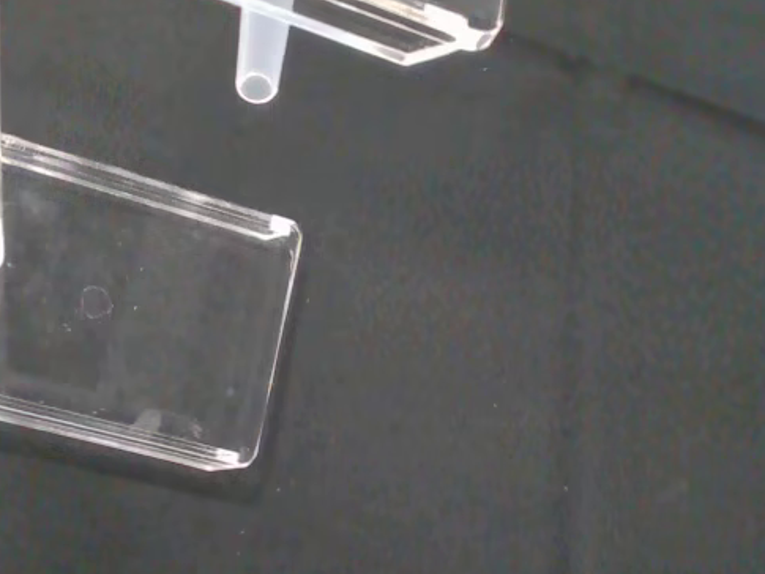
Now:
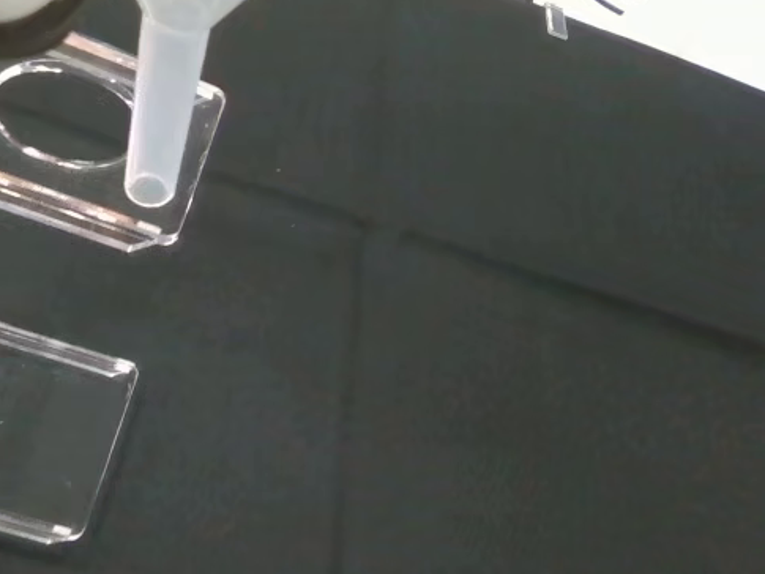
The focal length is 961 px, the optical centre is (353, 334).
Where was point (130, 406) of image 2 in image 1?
[295, 280]
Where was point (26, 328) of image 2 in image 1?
[154, 177]
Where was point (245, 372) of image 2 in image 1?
[435, 232]
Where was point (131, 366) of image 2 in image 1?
[291, 226]
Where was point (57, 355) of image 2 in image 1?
[196, 213]
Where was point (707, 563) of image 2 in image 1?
out of view
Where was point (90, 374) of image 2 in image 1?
[240, 237]
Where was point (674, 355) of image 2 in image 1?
out of view
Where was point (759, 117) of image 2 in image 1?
out of view
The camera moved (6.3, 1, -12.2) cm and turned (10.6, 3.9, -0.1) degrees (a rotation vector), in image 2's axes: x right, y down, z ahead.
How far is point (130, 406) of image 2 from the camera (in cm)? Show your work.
Match in image 1: (295, 280)
Lens distortion: small
Corrected for the turn = (295, 280) rotated by (-10.6, -3.9, 0.1) degrees = (228, 459)
Disparity in x = 228 − 130 = 98 px
Pixels from centre = 228 − 353 = -125 px
Depth = (focal length × move right − pixels from centre × move ahead) / disparity = (961 × 6.3 − (-125) × (-12.2)) / 98 = (6054.3 − 1525) / 98 = 4529.3 / 98 = 46.2 cm
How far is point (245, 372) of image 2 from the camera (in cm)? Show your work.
Match in image 1: (435, 232)
Lens distortion: small
Corrected for the turn = (435, 232) rotated by (-10.6, -3.9, 0.1) degrees = (369, 411)
Disparity in x = 369 − 245 = 124 px
Pixels from centre = 369 − 353 = 16 px
Depth = (focal length × move right − pixels from centre × move ahead) / disparity = (961 × 6.3 − 16 × (-12.2)) / 124 = (6054.3 − (-195.2)) / 124 = 6249.5 / 124 = 50.4 cm
